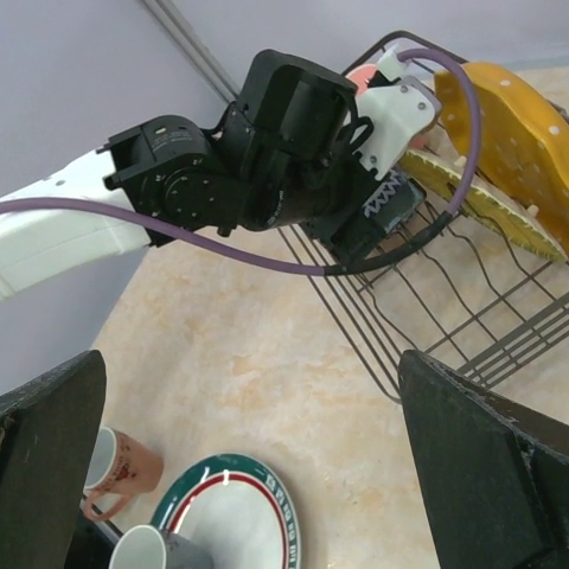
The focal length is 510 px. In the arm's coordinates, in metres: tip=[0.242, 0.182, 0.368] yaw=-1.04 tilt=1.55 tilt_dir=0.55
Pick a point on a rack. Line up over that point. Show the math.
Rack: pixel (480, 305)
Going straight down, the gripper lands at: (512, 563)
Offset right in the image ~ 0.035 m, ignoring height (the point only appears left of the landing spot because of the viewpoint)
Offset up in the image ~ 0.222 m
Image right, in the arm's axes = (cos(yaw), sin(yaw)) = (cos(-1.04), sin(-1.04)) = (0.506, -0.862)
Image up, in the arm's axes = (-sin(yaw), cos(yaw)) = (0.862, 0.506)
Move = offset right * image right + offset up * image up = 0.035 * (0.506, -0.862) + 0.222 * (0.862, 0.506) = (0.209, 0.082) m
Goal = tip + move = (0.242, 0.182) + (0.209, 0.082) = (0.451, 0.264) m
Length of the move = sqrt(0.209**2 + 0.082**2) = 0.225 m
Lined up before the move (within 0.02 m)? 0.225 >= 0.02, so no
